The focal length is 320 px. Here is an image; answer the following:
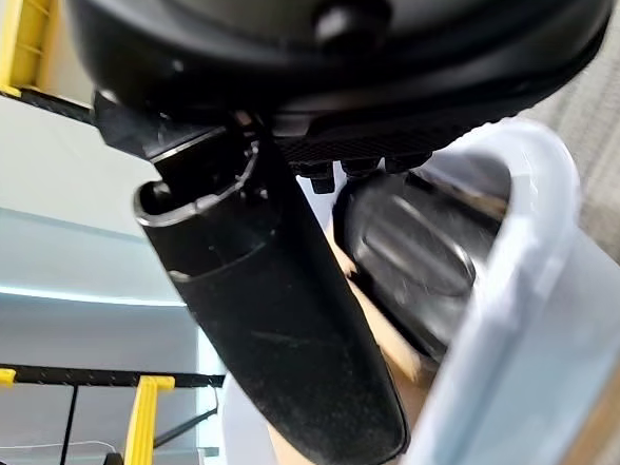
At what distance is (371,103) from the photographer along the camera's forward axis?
56mm

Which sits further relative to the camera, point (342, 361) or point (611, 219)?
point (611, 219)

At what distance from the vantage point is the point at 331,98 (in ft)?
0.179

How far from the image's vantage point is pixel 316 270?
6.3 cm

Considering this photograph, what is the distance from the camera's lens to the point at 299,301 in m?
0.063

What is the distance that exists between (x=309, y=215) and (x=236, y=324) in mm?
26

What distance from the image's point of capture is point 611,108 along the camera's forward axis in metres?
0.533

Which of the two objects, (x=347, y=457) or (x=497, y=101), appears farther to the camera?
(x=347, y=457)

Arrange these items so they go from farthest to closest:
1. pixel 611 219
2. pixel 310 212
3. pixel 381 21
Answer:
1. pixel 611 219
2. pixel 310 212
3. pixel 381 21

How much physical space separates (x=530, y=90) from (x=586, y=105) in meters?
0.721

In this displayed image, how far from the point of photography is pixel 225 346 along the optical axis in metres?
0.066

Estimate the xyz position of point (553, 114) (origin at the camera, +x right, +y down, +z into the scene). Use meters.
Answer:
(0.478, -0.232, 0.619)

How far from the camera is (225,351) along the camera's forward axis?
0.067 meters

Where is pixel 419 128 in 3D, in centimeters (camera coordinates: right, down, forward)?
(2.2, -2.1, 6.4)

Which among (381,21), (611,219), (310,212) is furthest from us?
(611,219)

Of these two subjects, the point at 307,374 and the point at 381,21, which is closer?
the point at 381,21

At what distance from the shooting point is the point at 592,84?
573mm

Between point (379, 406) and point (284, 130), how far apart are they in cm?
6.8

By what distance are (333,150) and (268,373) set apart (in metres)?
0.052

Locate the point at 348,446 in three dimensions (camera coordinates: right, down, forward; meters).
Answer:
(0.010, 0.056, 0.083)

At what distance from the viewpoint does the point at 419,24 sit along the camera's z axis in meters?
0.045

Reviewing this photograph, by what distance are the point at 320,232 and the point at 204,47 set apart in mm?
37
